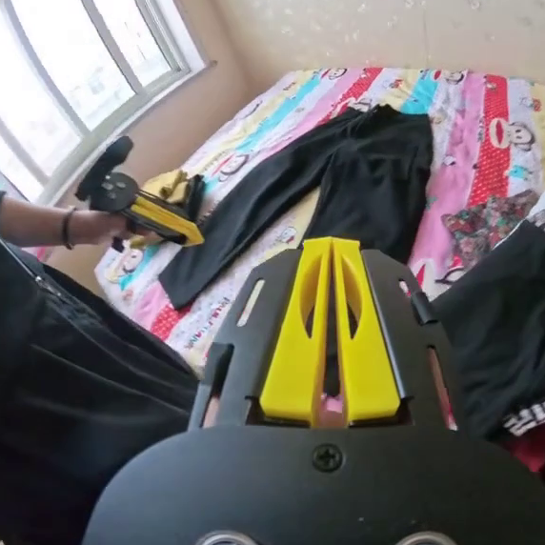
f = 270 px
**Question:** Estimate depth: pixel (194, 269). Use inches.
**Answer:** Maybe 29.6 inches.

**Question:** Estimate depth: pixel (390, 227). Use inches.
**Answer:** Maybe 20.9 inches.

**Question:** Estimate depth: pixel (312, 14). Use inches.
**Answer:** Maybe 40.3 inches.

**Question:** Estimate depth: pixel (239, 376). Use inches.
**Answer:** Maybe 2.8 inches.

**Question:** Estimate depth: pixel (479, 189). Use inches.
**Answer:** Maybe 19.5 inches.

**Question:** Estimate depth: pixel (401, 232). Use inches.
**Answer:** Maybe 20.2 inches.

